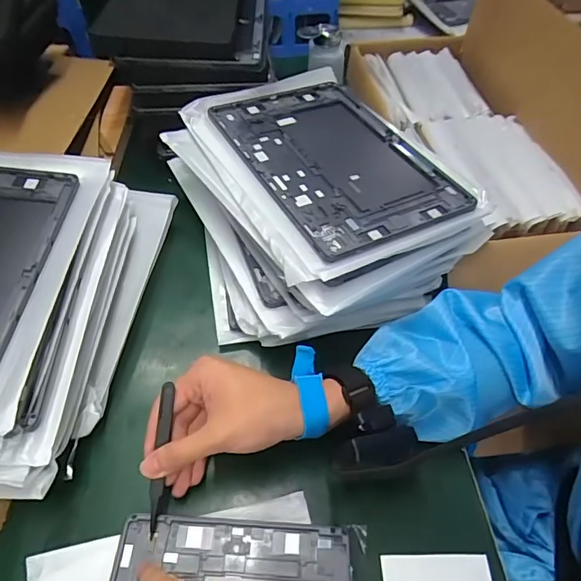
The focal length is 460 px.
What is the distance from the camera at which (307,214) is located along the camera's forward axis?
16.16 inches

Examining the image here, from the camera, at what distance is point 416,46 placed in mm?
745

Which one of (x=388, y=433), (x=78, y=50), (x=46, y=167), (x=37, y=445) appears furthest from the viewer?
(x=78, y=50)

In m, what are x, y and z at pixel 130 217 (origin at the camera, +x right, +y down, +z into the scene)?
(-0.172, -0.078, 0.495)

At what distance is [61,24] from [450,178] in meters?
0.67

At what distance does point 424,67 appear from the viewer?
0.72 meters

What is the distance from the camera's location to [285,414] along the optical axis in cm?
33.8

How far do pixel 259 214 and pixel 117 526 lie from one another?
27.4 cm

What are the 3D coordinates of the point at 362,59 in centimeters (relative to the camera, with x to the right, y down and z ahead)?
(11.3, -36.0, 71.9)

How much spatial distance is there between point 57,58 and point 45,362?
0.54 metres

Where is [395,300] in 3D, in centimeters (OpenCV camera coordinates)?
(10.4, 1.0, 45.5)

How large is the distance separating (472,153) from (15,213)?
1.661 feet

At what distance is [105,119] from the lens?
0.70 m

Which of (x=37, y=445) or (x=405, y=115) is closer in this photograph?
(x=37, y=445)

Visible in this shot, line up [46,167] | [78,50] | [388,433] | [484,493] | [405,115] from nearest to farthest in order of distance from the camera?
[388,433] → [46,167] → [484,493] → [405,115] → [78,50]

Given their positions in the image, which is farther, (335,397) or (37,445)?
(335,397)

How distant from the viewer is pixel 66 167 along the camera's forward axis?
0.45 meters

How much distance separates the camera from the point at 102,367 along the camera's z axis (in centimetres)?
40.0

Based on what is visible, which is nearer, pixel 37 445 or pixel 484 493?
pixel 37 445

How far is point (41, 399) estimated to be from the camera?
0.32m

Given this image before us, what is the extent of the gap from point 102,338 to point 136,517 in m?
0.15

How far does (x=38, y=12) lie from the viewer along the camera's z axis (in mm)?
568

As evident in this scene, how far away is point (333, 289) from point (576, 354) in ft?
0.62
